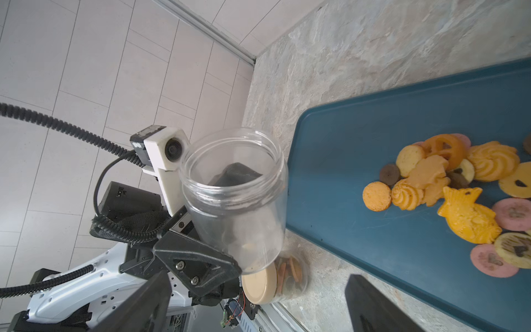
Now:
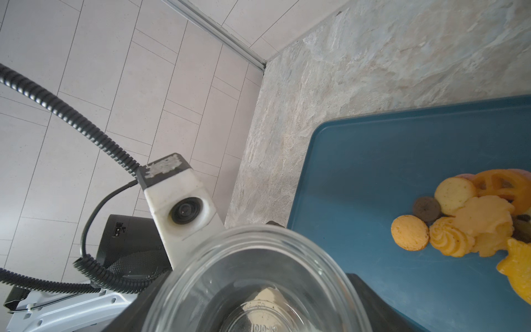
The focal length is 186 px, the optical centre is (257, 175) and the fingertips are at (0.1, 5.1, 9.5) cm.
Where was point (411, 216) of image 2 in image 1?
[378, 182]
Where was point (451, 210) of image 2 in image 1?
[407, 172]
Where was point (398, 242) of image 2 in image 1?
[368, 205]
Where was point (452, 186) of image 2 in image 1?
[408, 152]
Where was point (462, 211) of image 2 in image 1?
[413, 171]
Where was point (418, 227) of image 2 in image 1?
[383, 190]
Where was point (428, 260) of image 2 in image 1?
[391, 217]
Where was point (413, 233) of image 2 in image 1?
[380, 196]
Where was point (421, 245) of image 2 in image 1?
[385, 205]
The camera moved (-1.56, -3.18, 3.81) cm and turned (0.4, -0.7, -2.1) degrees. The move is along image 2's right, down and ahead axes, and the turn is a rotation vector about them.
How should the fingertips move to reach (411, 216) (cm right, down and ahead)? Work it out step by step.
In image 1: (378, 182)
Lens distortion: small
Without the rotation = (378, 182) rotated by (-0.4, 0.7, 2.1) degrees = (381, 188)
Disparity in x = 381 - 411 = -30 px
Pixels from centre = 381 - 257 = 124 px
Depth = (focal length · move right - pixels from centre · move ahead) / disparity = (186 · (-1.56) - 124 · 3.81) / (-30) = (-290.16 - 472.44) / (-30) = -762.6 / (-30) = 25.4 cm
Right of the camera ≈ 21.2 cm
Down from the camera ≈ 5.2 cm
From the fingertips = (right, down, depth) - fingertips = (21.2, 5.2, 25.4) - (0.1, 5.1, 9.5) = (21.1, 0.1, 15.9) cm
Between the fingers? no
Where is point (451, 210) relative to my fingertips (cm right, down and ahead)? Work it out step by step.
In image 1: (407, 172)
Lens distortion: small
Without the rotation = (407, 172) rotated by (-0.4, 0.7, 2.1) degrees = (411, 179)
Disparity in x = 411 - 451 = -40 px
Pixels from centre = 411 - 257 = 154 px
Depth = (focal length · move right - pixels from centre · move ahead) / disparity = (186 · (-1.56) - 154 · 3.81) / (-40) = (-290.16 - 586.74) / (-40) = -876.9 / (-40) = 21.9 cm
Right of the camera ≈ 22.9 cm
Down from the camera ≈ 3.7 cm
From the fingertips = (right, down, depth) - fingertips = (22.9, 3.7, 21.9) - (0.1, 5.1, 9.5) = (22.8, -1.4, 12.4) cm
Between the fingers? no
